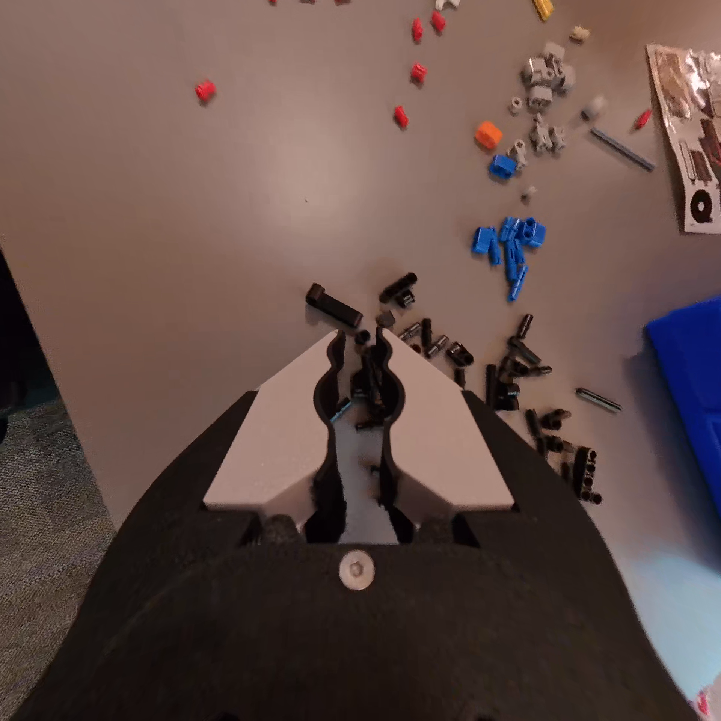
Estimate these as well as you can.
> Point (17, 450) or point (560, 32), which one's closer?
Point (560, 32).
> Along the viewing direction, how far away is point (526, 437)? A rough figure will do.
18 cm.
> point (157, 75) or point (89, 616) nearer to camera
Point (89, 616).
